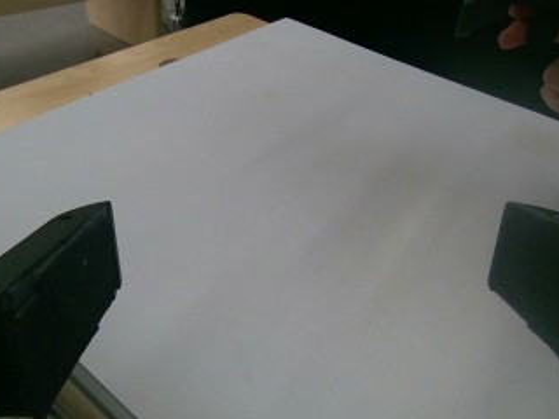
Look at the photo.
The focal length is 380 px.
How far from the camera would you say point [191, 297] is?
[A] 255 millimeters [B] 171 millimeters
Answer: A
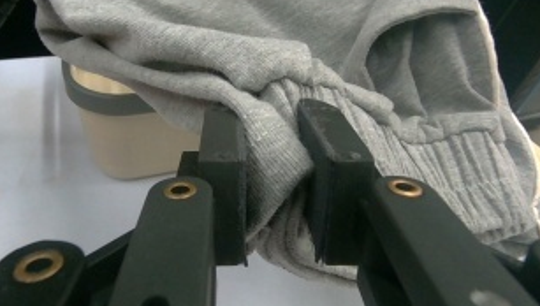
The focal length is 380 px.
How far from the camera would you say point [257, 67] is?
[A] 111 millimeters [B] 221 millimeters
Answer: A
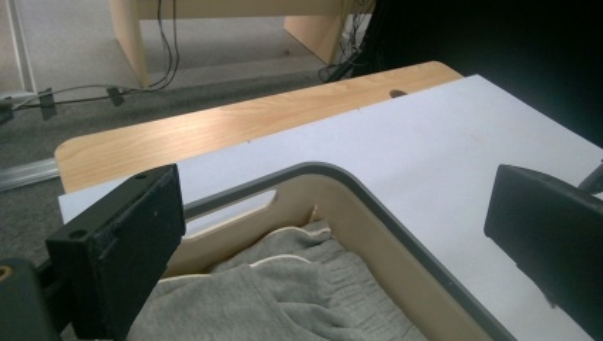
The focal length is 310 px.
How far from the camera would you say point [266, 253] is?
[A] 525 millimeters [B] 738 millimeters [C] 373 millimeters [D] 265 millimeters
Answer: D
